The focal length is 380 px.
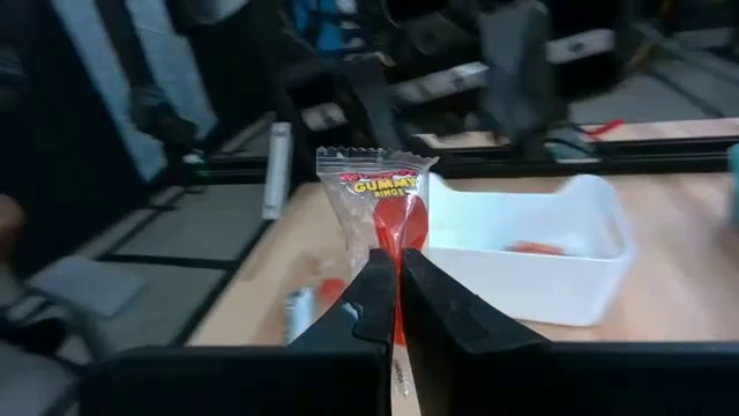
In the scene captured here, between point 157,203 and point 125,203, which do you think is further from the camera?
point 157,203

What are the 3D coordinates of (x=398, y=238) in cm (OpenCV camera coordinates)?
(1.0, 1.1, 11.9)

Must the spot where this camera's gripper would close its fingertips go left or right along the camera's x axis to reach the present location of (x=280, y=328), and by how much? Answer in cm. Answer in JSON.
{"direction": "left", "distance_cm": 9.6}

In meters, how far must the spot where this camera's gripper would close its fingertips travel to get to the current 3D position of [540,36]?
0.137

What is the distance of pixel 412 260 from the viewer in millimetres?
96

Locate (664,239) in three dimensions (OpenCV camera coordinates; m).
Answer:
(0.316, 0.037, 0.395)

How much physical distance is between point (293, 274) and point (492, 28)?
0.339 meters

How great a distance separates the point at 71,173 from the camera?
212.8cm

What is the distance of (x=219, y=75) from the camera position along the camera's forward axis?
3.257 metres

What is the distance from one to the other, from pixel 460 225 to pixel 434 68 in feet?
0.852

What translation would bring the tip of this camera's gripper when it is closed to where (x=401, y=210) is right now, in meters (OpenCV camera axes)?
(0.001, -0.016, 0.016)

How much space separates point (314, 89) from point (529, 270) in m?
0.212

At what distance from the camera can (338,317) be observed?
0.218ft

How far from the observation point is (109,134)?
2.334 meters

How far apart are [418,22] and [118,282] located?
0.763m

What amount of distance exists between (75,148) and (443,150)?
2.383 m

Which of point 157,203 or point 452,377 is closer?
point 452,377

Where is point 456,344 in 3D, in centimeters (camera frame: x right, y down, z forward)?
(1.5, 2.3, 6.1)

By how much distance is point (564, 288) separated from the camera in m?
0.296

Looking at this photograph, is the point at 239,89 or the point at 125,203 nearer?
the point at 125,203

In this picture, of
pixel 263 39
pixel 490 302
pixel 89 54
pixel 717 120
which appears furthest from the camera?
pixel 89 54

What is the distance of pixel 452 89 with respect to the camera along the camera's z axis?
20.9 centimetres

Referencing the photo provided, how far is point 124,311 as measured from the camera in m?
0.670

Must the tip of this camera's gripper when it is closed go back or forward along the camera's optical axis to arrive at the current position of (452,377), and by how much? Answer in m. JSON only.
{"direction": "back", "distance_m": 0.045}

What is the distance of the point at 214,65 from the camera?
3180mm

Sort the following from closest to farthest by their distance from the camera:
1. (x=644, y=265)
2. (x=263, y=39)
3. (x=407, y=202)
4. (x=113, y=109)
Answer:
(x=407, y=202) → (x=644, y=265) → (x=263, y=39) → (x=113, y=109)
